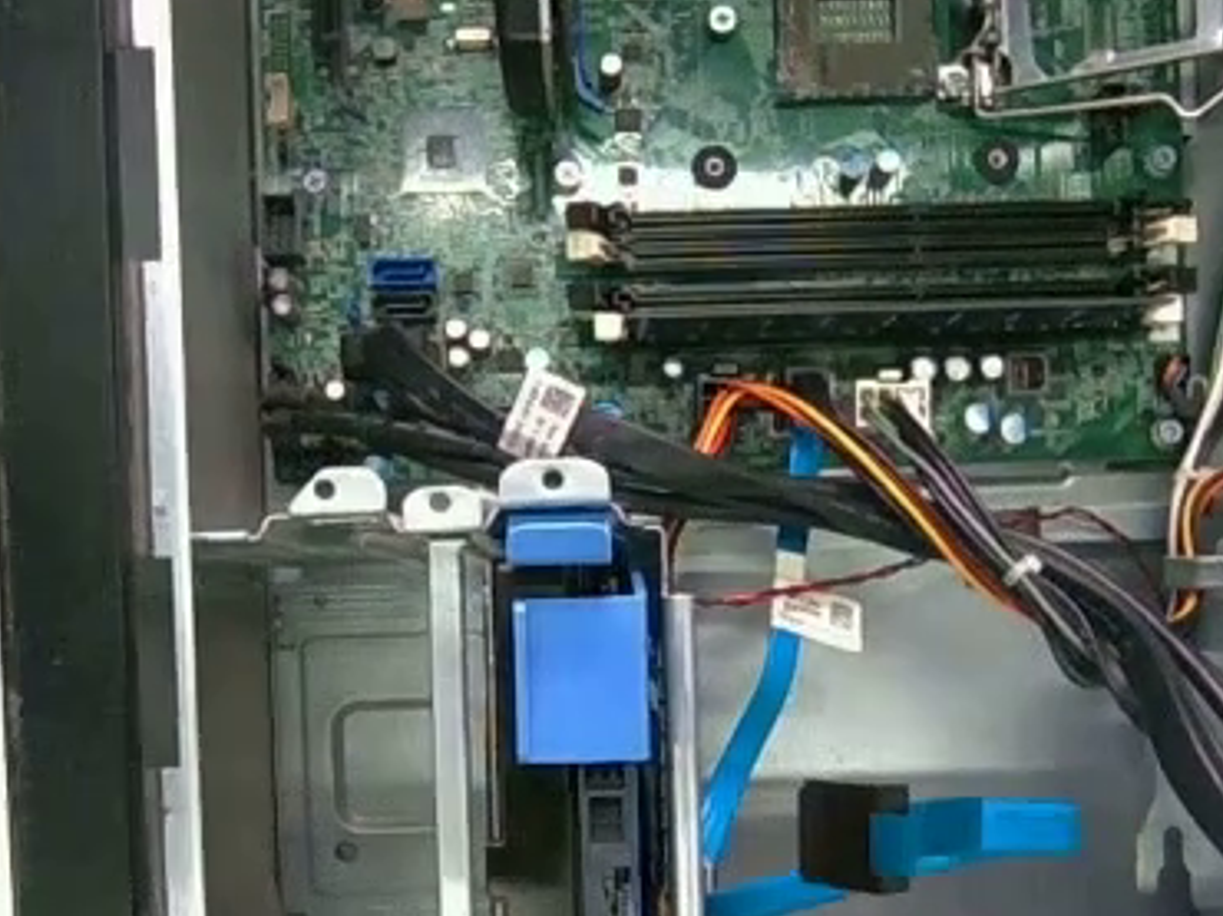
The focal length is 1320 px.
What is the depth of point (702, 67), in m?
0.347
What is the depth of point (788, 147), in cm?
34.8
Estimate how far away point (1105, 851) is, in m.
0.369
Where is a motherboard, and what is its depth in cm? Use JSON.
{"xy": [619, 117], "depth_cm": 34.7}
